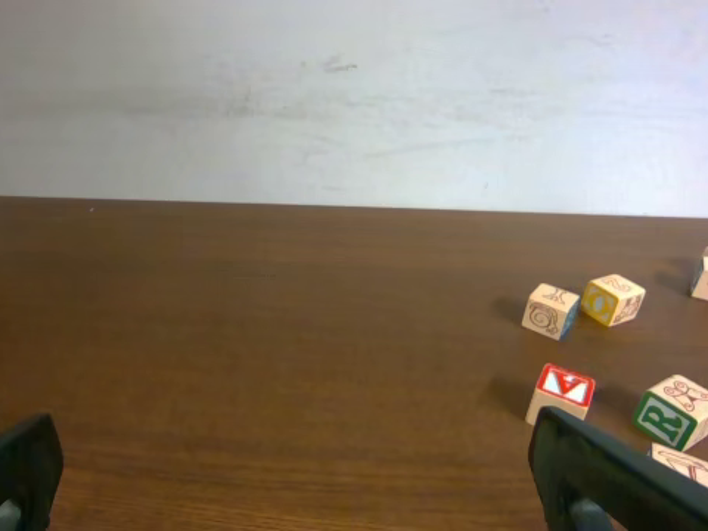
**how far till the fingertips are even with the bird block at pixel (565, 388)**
6.4 inches

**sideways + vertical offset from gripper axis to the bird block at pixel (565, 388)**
6.5 inches to the right, then 4.9 inches down

